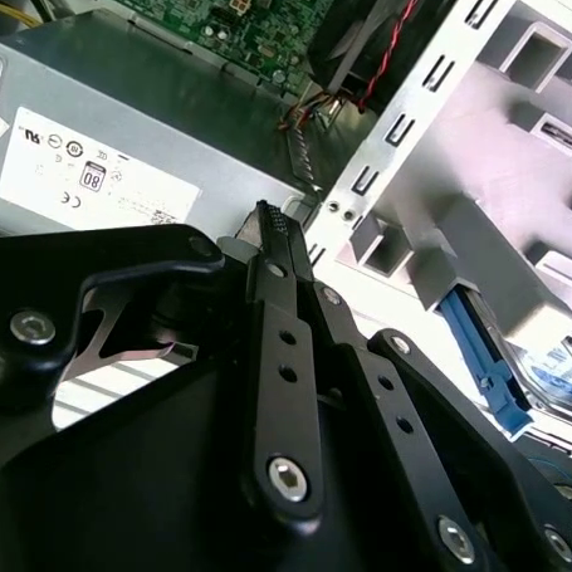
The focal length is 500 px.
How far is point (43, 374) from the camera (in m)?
0.070
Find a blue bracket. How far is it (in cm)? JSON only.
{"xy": [492, 374], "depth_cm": 29.8}
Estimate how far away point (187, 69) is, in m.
0.285
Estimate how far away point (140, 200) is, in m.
0.212
